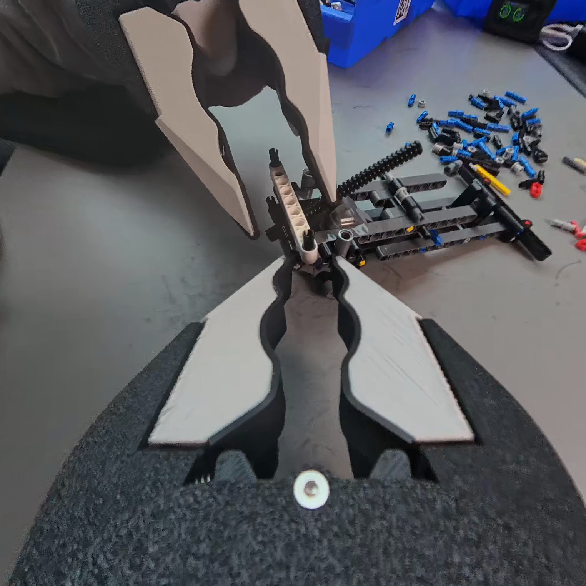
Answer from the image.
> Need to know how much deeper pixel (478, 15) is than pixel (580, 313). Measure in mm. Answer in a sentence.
Pixel (478, 15) is farther from the camera than pixel (580, 313) by 247 millimetres.
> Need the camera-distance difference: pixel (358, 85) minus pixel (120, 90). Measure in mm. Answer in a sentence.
The camera's distance to pixel (358, 85) is greater than its distance to pixel (120, 90) by 61 millimetres.
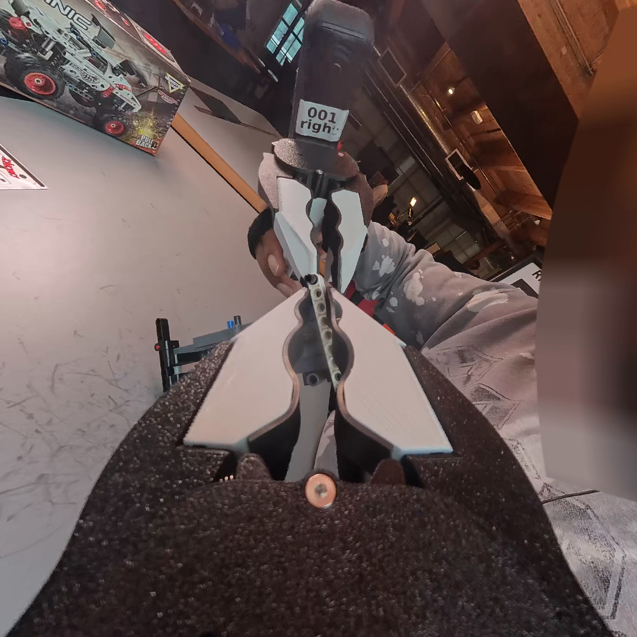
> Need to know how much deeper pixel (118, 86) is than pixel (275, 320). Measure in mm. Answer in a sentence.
Pixel (118, 86) is farther from the camera than pixel (275, 320) by 280 millimetres.
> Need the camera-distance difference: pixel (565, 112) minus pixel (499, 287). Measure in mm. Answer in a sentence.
The camera's distance to pixel (565, 112) is greater than its distance to pixel (499, 287) by 2603 millimetres.
